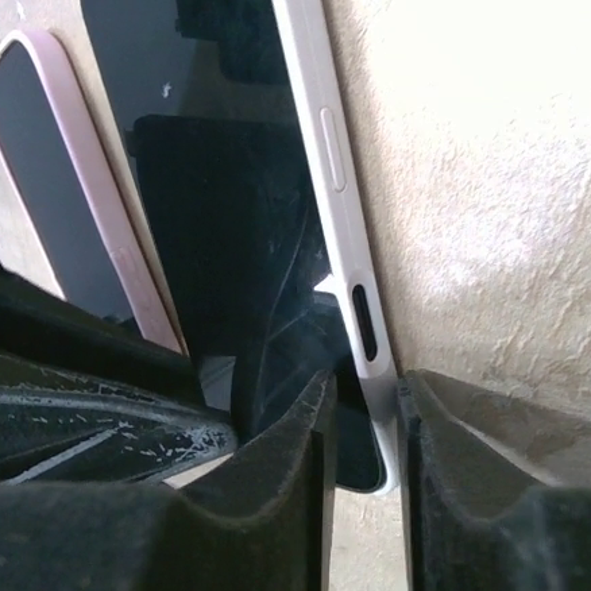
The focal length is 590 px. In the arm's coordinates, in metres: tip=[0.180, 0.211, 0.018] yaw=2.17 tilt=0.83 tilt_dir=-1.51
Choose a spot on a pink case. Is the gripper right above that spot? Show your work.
Pink case: at (53, 178)
Going straight down, the gripper lands at: (367, 382)
Gap right in the picture ≈ -0.158 m
Gap up in the picture ≈ 0.026 m
Picture right, in the arm's axes = (cos(yaw), sin(yaw)) = (cos(2.17), sin(2.17)) = (-0.564, 0.826)
Picture up, in the arm's axes = (-sin(yaw), cos(yaw)) = (-0.826, -0.564)
Move = gap right * picture right + gap up * picture up = -0.158 * (-0.564, 0.826) + 0.026 * (-0.826, -0.564) = (0.068, -0.145) m
Target = tip + move = (0.180, 0.211) + (0.068, -0.145) = (0.248, 0.066) m
Distance to move = sqrt(0.068^2 + (-0.145)^2) = 0.160 m
Lined up (within 0.02 m)? 0.160 >= 0.02, so no
